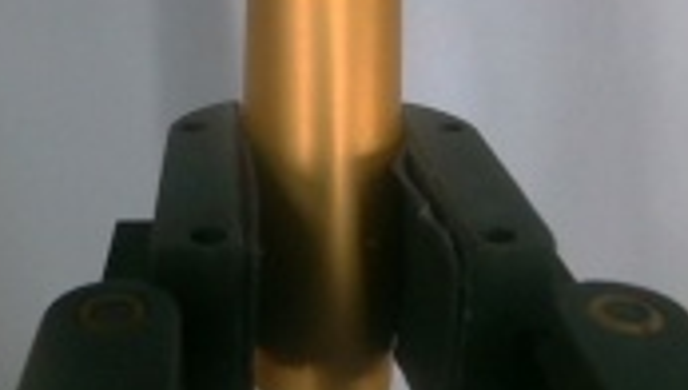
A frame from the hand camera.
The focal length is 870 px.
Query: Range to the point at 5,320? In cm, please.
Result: roughly 18.3 cm
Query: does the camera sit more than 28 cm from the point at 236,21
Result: no
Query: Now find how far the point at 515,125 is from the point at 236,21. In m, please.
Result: roughly 0.063 m
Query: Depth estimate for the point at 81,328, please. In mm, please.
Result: roughly 63 mm
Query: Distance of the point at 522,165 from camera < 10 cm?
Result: no
